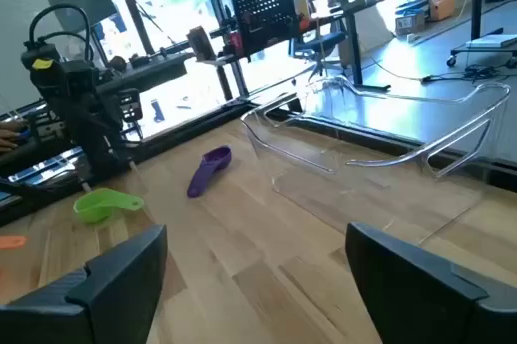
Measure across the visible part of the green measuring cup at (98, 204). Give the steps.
True span ≈ 10.0 cm
Edge pixels: (75, 212), (132, 195)
Span in the image = sqrt((132 - 75)^2 + (212 - 195)^2) = 59 px
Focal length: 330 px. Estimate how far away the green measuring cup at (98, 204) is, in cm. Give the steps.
Depth = focal length * true span / span in the image = 330 * 10.0 / 59 = 55.9 cm
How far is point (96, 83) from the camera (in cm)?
58.4
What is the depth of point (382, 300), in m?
0.09
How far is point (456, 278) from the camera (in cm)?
6.8
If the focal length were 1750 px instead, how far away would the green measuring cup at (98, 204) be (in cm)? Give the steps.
Depth = focal length * true span / span in the image = 1750 * 10.0 / 59 = 296.6 cm
